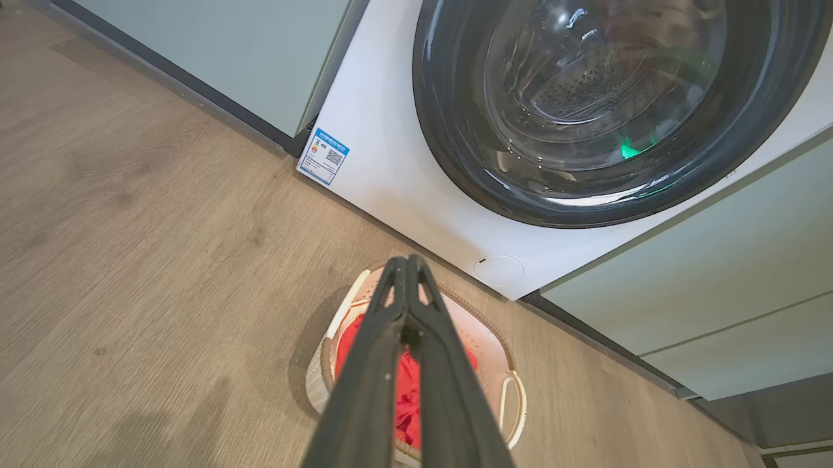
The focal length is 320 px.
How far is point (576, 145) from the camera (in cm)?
51.1
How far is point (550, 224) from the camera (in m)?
0.56
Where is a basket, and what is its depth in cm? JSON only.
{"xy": [481, 338], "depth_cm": 54.0}
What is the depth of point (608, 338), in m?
0.88
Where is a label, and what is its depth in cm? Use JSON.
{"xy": [322, 160], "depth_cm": 62.3}
